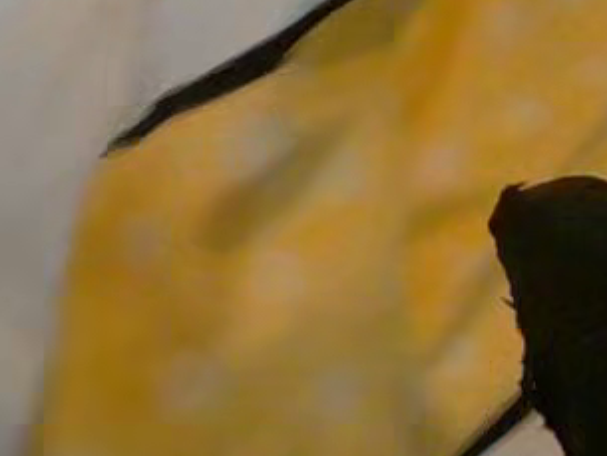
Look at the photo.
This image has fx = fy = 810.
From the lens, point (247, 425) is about 6 in away.
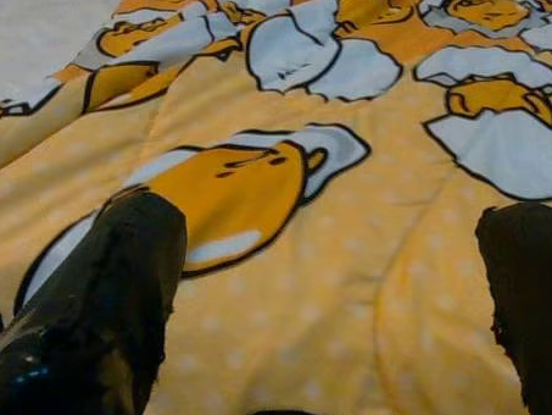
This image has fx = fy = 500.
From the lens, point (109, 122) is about 17 in away.
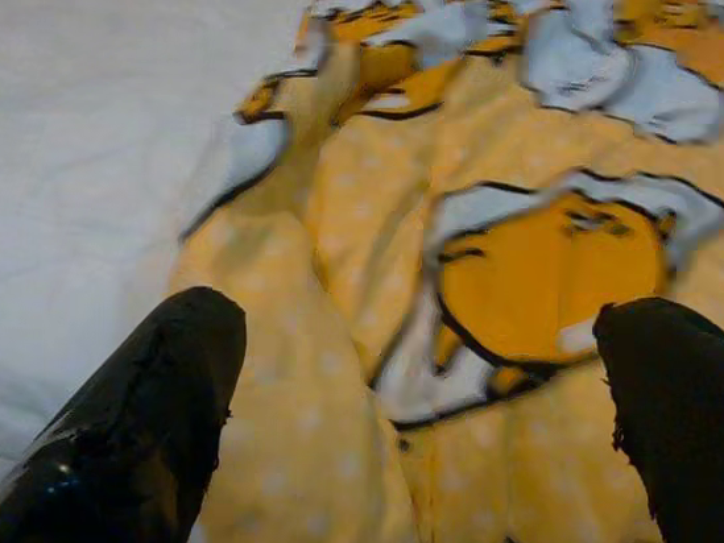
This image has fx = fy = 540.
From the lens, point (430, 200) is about 13 in away.
